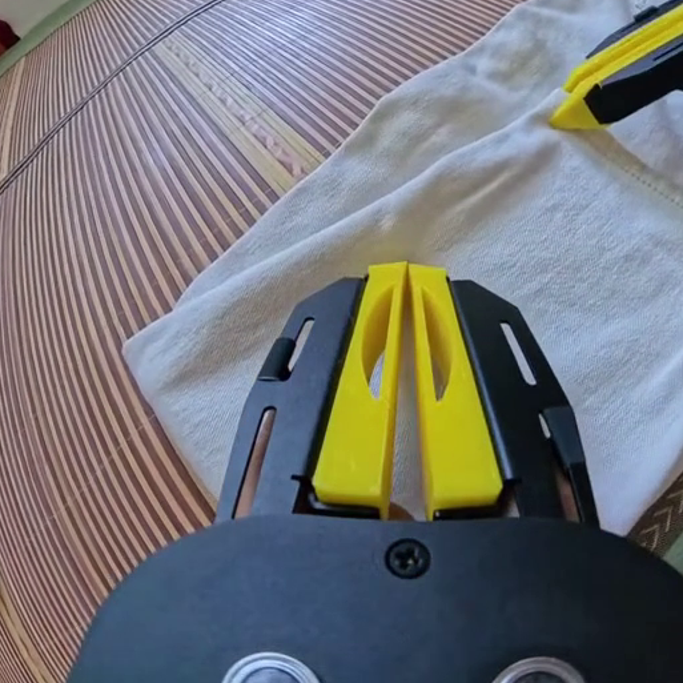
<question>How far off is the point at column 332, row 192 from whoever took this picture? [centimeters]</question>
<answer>27.8 centimeters</answer>
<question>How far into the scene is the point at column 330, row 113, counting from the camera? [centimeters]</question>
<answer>34.6 centimeters</answer>
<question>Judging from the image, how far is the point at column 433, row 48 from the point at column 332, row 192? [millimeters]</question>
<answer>264 millimeters</answer>
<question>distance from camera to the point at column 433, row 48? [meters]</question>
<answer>0.344 meters</answer>
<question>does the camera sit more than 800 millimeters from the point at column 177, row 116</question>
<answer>no</answer>
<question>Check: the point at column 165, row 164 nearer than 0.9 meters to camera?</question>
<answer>yes</answer>
